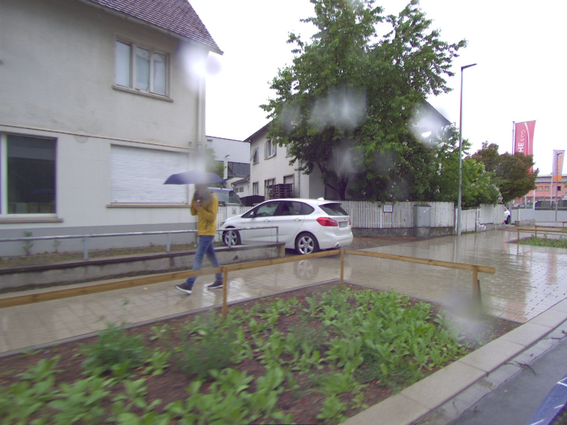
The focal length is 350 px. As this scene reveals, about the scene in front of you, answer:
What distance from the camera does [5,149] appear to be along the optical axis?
8.46m

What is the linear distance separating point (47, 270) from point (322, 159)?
12.7 meters

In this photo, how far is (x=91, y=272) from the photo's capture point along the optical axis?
5983 mm

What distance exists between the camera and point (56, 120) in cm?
900

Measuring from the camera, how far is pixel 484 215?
822 inches

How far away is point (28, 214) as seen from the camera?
883 cm

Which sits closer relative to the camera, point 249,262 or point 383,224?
point 249,262

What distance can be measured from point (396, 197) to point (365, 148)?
3665 millimetres

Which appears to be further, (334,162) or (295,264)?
(334,162)

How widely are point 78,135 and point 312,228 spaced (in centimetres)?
668

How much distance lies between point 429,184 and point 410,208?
1476 mm

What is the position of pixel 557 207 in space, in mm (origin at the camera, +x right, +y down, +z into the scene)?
(40421, -730, 51361)

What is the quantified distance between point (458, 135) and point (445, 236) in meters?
5.02

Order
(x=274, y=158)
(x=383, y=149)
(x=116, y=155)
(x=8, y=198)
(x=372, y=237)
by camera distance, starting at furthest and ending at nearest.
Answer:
(x=274, y=158) > (x=372, y=237) > (x=383, y=149) > (x=116, y=155) > (x=8, y=198)

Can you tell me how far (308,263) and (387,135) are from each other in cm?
777

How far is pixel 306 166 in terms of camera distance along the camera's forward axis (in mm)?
17460

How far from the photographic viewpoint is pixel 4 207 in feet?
27.9

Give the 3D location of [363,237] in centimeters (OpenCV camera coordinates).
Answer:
(337, 101, 1472)

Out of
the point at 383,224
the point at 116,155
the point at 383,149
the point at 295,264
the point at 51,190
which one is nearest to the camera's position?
the point at 295,264

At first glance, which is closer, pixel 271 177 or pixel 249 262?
pixel 249 262

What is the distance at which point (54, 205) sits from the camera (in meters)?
9.20

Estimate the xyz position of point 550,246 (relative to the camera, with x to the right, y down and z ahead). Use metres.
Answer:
(10.07, 1.24, 13.16)

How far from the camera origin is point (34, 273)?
5442 millimetres
